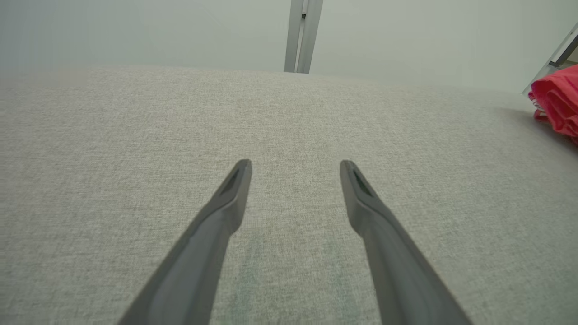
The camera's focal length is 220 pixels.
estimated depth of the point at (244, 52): 61.2 cm
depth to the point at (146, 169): 16.6 cm
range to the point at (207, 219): 7.3 cm
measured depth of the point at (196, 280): 6.0 cm
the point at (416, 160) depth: 21.2 cm
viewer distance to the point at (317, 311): 11.6 cm
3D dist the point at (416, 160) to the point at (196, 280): 21.5 cm
